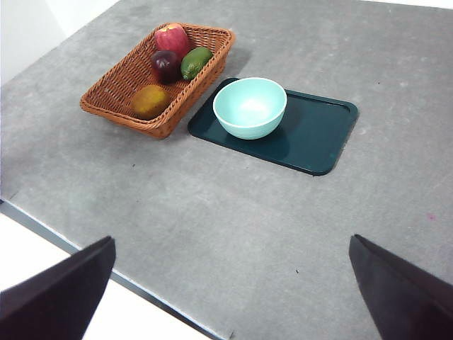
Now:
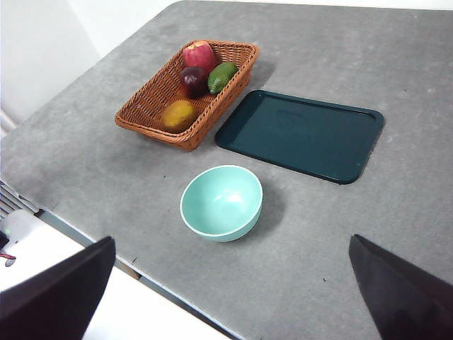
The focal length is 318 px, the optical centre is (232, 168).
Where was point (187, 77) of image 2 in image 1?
[159, 61]
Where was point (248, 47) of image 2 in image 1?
[224, 32]
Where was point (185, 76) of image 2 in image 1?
[157, 59]
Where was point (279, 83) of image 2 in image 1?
[255, 72]
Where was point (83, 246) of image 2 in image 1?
[43, 239]
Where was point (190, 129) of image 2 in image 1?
[161, 116]
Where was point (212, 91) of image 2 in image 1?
[185, 77]
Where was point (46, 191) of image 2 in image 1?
[3, 179]
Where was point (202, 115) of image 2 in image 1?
[175, 102]
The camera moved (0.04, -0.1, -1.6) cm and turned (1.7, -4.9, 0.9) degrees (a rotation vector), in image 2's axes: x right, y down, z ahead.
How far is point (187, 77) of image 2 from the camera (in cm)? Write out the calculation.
In image 1: (159, 61)
Lens distortion: small
Without the rotation = (159, 61) rotated by (-1.7, 4.9, -0.9) degrees = (186, 74)
Parallax in y = 74 - 77 = -3 px, too small to triangulate
Depth by eye ~ 65.3 cm
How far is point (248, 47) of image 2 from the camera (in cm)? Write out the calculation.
In image 1: (224, 32)
Lens distortion: small
Without the rotation = (224, 32) rotated by (-1.7, 4.9, -0.9) degrees = (249, 43)
Parallax in y = 43 - 47 = -4 px, too small to triangulate
Depth by eye ~ 67.0 cm
